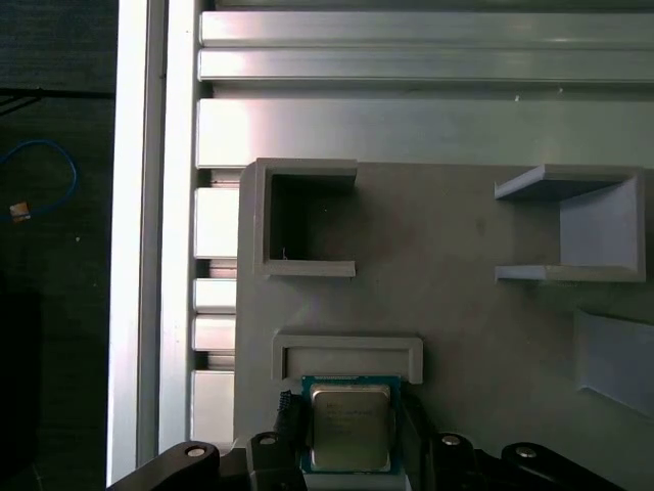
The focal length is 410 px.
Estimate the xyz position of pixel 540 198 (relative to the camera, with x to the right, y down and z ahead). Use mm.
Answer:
(87, -21, 164)

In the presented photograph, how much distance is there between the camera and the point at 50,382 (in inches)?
39.97

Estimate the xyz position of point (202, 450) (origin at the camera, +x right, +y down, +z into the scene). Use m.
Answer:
(-0.032, 0.051, 0.101)

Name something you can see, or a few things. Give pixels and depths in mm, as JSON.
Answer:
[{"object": "cpu", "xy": [351, 429], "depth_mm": 149}, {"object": "grey fixture plate", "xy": [459, 307], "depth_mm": 168}, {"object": "shallow U-shaped grey nest", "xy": [348, 353], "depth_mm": 158}]

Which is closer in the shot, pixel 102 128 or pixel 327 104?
pixel 327 104

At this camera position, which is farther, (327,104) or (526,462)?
(327,104)

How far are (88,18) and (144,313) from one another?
4.000ft

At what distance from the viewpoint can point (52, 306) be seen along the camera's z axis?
1.025 metres

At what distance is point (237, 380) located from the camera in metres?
0.167

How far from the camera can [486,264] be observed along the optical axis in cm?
16.8

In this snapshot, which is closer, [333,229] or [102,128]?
[333,229]

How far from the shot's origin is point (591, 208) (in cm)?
14.9

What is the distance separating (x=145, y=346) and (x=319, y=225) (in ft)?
0.305

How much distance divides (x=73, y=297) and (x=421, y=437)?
113.7 centimetres

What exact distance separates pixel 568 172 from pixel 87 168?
117.1 centimetres

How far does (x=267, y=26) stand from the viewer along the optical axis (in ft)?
0.590

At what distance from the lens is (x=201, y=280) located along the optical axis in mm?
177

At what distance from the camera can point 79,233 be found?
1.037 metres
